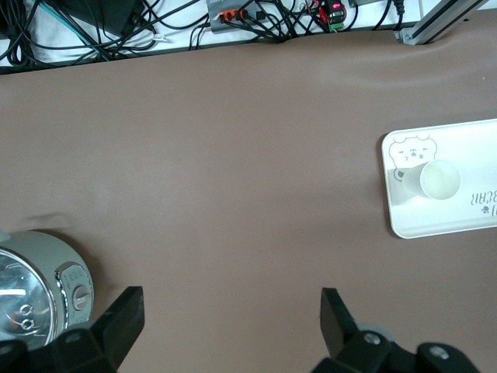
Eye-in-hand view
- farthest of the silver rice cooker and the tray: the tray
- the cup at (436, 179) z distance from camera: 21.6 in
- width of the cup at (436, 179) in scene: 2.7 in
